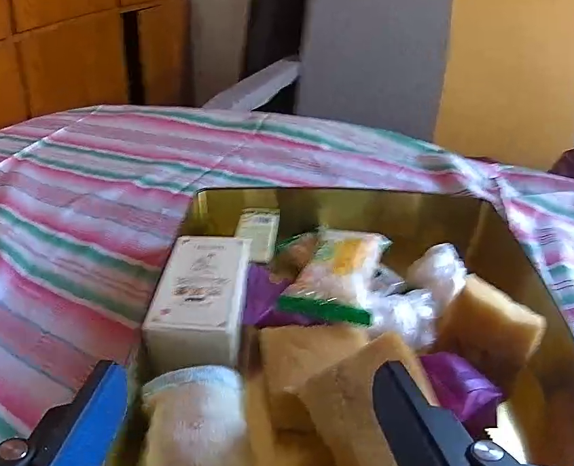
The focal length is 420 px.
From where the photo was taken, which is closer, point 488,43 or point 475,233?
point 475,233

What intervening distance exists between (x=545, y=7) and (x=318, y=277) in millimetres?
1006

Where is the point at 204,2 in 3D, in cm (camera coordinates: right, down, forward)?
(-27.7, -83.0, 131.2)

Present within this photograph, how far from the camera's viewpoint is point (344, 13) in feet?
3.180

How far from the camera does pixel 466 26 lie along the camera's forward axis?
87.0cm

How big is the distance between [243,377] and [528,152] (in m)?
0.967

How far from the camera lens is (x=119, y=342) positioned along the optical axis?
0.914 feet

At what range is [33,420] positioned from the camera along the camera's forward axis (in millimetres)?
214

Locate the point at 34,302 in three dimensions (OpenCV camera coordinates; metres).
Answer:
(-0.212, 0.058, 0.303)

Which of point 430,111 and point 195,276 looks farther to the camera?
point 430,111

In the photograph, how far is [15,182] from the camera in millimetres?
471

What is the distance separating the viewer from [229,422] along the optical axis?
188 millimetres

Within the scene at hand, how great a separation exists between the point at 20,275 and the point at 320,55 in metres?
0.926

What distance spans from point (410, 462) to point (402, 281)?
0.247 meters

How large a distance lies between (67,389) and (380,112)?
38.12 inches

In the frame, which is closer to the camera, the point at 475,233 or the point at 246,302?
the point at 246,302

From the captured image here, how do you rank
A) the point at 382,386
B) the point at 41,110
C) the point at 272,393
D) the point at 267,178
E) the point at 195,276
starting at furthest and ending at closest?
the point at 41,110
the point at 267,178
the point at 195,276
the point at 272,393
the point at 382,386

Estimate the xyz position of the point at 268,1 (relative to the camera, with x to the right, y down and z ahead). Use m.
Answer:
(-0.039, -0.666, 1.066)

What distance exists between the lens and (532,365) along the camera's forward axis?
267 millimetres

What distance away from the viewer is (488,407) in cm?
21.0

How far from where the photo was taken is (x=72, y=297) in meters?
0.313

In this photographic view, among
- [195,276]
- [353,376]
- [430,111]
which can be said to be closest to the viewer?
[353,376]

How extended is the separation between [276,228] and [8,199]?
1.127ft
